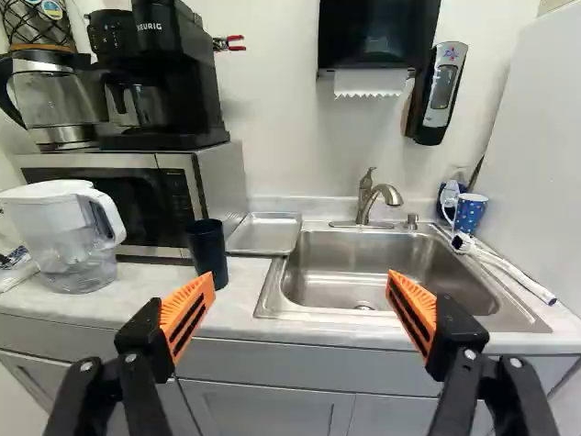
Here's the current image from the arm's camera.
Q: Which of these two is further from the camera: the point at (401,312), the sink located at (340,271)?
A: sink located at (340,271)
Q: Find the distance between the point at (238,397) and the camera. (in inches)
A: 20.8
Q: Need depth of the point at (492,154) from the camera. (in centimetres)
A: 74.8
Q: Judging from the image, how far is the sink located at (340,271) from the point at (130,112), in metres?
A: 0.853
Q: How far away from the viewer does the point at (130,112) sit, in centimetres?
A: 61.3
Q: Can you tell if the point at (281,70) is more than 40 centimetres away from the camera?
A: yes
